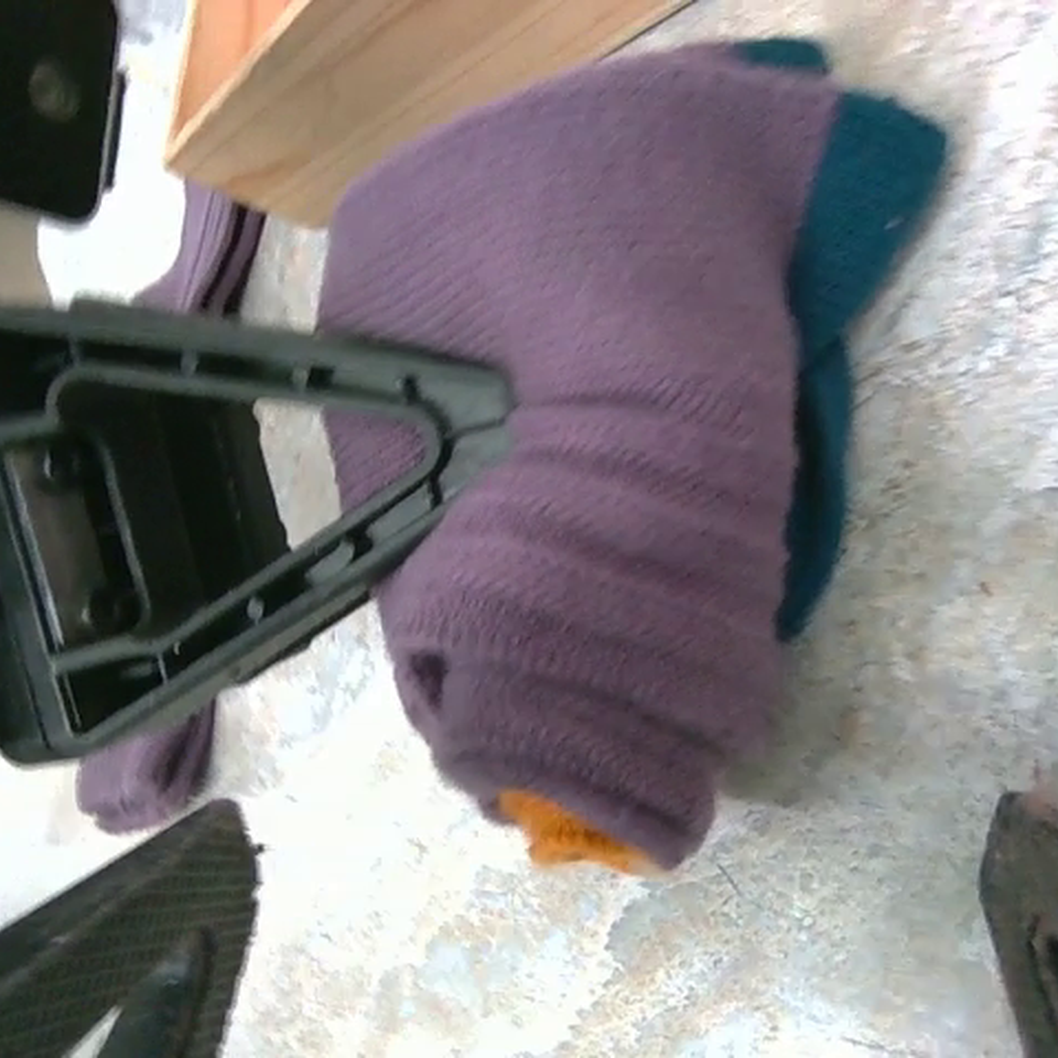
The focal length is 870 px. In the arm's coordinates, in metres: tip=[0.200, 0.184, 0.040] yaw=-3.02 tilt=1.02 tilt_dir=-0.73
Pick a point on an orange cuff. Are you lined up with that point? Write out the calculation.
Orange cuff: at (560, 838)
Going straight down, the gripper lands at: (657, 841)
Error right in the picture ≈ -0.011 m
Error up in the picture ≈ -0.001 m
Picture right, in the arm's axes = (cos(yaw), sin(yaw)) = (cos(-3.02), sin(-3.02)) = (-0.993, -0.121)
Picture up, in the arm's axes = (-sin(yaw), cos(yaw)) = (0.121, -0.993)
Move = error right × picture right + error up × picture up = -0.011 × (-0.993, -0.121) + (-0.001) × (0.121, -0.993) = (0.011, 0.002) m
Target = tip + move = (0.200, 0.184) + (0.011, 0.002) = (0.211, 0.186) m
Length of the move = √(0.011² + 0.002²) = 0.011 m
Lined up (within 0.02 m)? 0.011 < 0.02, so yes
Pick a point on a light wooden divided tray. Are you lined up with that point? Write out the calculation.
Light wooden divided tray: at (296, 89)
Going straight down, the gripper lands at: (657, 841)
Error right in the picture ≈ -0.100 m
Error up in the picture ≈ 0.158 m
Picture right, in the arm's axes = (cos(yaw), sin(yaw)) = (cos(-3.02), sin(-3.02)) = (-0.993, -0.121)
Picture up, in the arm's axes = (-sin(yaw), cos(yaw)) = (0.121, -0.993)
Move = error right × picture right + error up × picture up = -0.100 × (-0.993, -0.121) + 0.158 × (0.121, -0.993) = (0.118, -0.145) m
Target = tip + move = (0.200, 0.184) + (0.118, -0.145) = (0.318, 0.039) m
Length of the move = √(0.118² + (-0.145)²) = 0.187 m
Lined up (within 0.02 m)? 0.187 ≥ 0.02, so no
